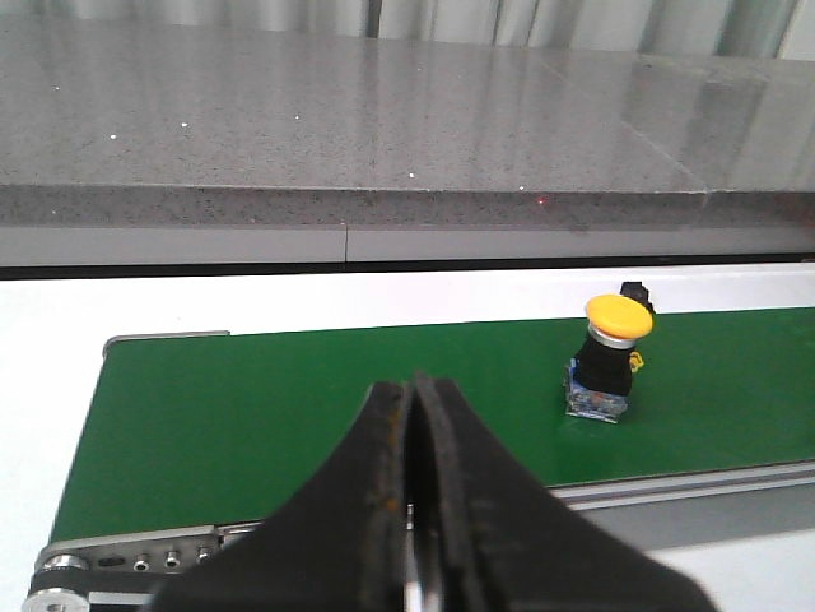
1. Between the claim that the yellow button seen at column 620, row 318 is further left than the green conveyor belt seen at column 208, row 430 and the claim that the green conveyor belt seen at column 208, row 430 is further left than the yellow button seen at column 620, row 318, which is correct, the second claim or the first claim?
the second claim
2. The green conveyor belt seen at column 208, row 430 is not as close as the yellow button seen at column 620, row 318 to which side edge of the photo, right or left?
right
